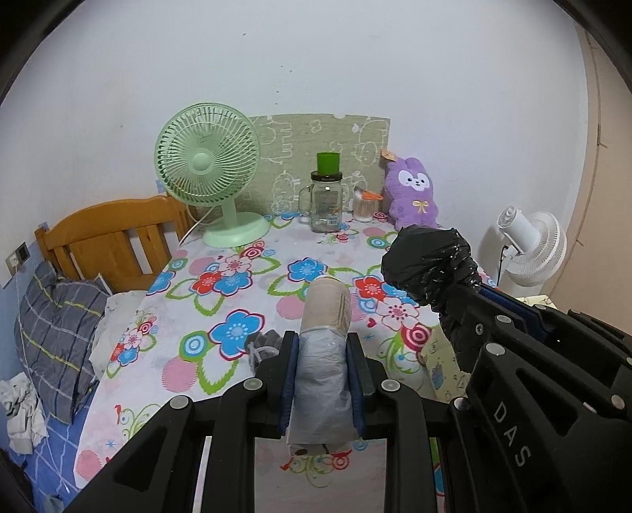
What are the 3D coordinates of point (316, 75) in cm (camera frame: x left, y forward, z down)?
(0.4, 46.5, -51.4)

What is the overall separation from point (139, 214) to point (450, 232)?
814 millimetres

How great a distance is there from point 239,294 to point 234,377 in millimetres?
163

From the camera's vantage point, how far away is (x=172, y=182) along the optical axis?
39.9 cm

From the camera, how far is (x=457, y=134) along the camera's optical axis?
1.837ft

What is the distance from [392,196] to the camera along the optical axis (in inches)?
23.32

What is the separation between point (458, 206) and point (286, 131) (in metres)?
0.597

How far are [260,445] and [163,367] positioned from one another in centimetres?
17.6

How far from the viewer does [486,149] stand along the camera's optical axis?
58.0 cm

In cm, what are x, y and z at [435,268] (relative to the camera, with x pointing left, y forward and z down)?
(-6.8, 12.9, -0.5)

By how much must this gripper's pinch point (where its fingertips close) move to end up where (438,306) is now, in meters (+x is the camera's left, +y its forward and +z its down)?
(-0.072, 0.003, -0.017)

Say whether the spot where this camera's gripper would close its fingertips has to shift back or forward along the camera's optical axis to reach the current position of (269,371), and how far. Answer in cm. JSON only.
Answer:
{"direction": "back", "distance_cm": 4.2}

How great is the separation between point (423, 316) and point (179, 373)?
0.369 m

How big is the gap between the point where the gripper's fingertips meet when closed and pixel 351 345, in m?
0.027

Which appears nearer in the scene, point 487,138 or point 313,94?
point 313,94

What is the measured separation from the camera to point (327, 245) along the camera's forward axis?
53.3 centimetres

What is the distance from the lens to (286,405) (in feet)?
0.252

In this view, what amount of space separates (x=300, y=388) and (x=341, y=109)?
0.653 meters

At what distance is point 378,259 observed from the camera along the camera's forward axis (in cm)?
48.8

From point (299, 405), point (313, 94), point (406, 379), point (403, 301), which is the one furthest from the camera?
point (313, 94)

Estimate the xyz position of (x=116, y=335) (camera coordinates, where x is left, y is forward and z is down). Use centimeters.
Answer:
(46.1, 40.0, 13.5)

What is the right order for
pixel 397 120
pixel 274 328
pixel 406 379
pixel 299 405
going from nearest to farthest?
pixel 299 405, pixel 406 379, pixel 274 328, pixel 397 120

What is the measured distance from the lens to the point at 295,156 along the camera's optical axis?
1.965ft

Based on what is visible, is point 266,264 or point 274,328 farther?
point 266,264

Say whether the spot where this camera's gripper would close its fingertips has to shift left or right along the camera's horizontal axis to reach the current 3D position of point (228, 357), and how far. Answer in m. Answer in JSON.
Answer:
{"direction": "left", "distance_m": 0.120}

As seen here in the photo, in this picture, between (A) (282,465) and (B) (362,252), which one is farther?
(B) (362,252)

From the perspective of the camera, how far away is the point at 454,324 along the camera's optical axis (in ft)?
0.401
